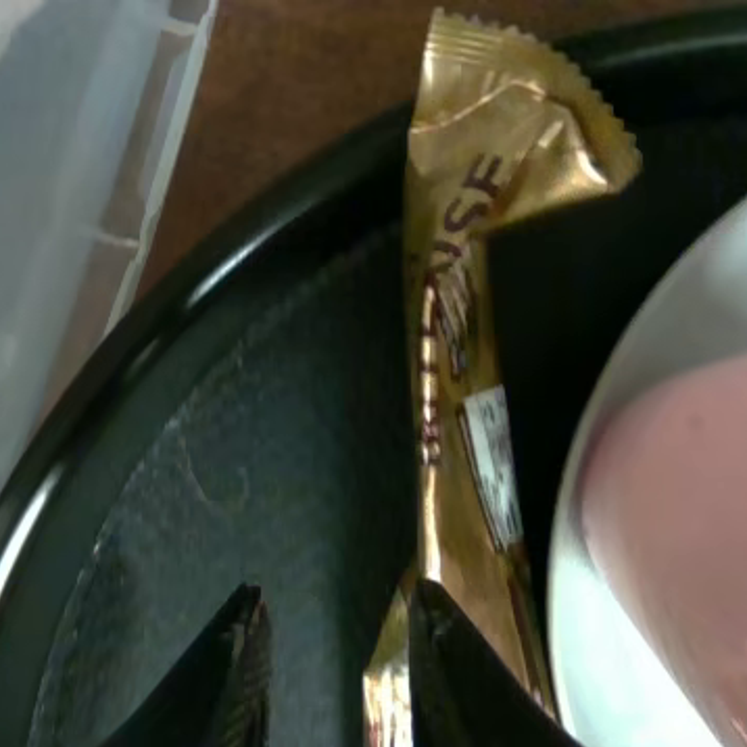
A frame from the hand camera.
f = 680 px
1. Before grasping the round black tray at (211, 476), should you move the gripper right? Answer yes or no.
No
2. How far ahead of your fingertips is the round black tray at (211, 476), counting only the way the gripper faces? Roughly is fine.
Something like 2 in.
